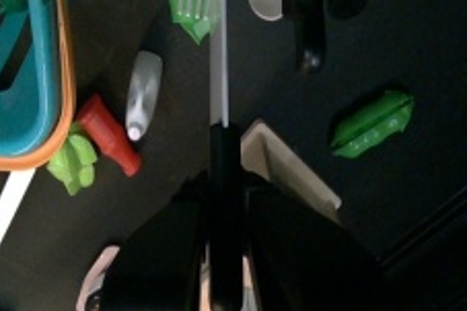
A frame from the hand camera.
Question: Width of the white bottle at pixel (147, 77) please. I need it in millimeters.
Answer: 23 mm

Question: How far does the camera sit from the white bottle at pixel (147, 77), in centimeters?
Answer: 29.4 cm

